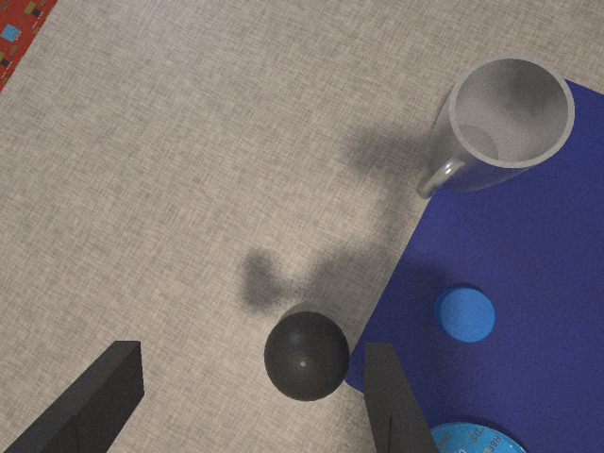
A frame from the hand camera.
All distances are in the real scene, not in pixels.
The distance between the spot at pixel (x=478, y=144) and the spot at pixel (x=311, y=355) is 9 inches.
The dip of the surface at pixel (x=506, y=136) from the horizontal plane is 84 degrees.
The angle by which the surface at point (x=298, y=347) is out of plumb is 69 degrees.
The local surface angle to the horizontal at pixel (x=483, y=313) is 0 degrees.
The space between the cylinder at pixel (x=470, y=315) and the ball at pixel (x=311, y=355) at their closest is 3 inches.
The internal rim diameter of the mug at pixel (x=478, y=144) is 3 inches.
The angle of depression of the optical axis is 81 degrees.
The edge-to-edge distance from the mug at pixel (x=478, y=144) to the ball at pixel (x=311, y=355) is 5 inches.
